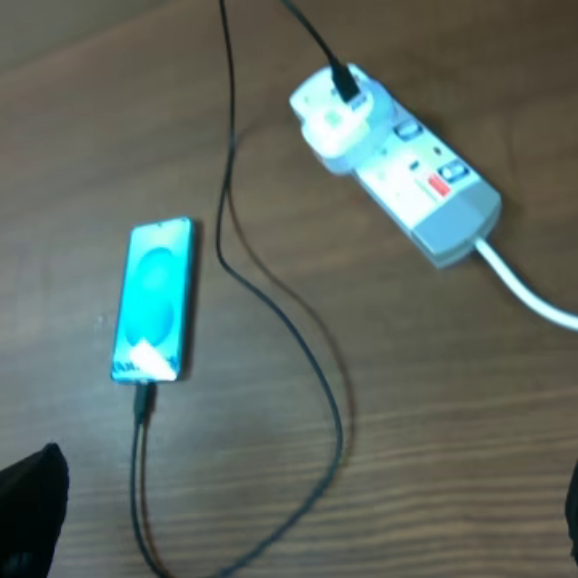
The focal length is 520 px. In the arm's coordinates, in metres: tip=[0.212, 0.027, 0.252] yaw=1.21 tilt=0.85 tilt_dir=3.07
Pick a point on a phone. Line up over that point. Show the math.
Phone: pixel (159, 254)
Where the gripper would land: (446, 487)
Offset right in the picture: about -0.234 m
Offset up in the picture: about 0.194 m
Picture right, in the arm's axes = (cos(yaw), sin(yaw)) = (cos(1.21), sin(1.21)) = (0.353, 0.936)
Picture up, in the arm's axes = (-sin(yaw), cos(yaw)) = (-0.936, 0.353)
Move = offset right * picture right + offset up * picture up = -0.234 * (0.353, 0.936) + 0.194 * (-0.936, 0.353) = (-0.264, -0.151) m
Goal = tip + move = (0.212, 0.027) + (-0.264, -0.151) = (-0.052, -0.124) m
Distance to move = sqrt((-0.264)^2 + (-0.151)^2) = 0.304 m
Lined up before the move (within 0.02 m)? 0.304 >= 0.02, so no
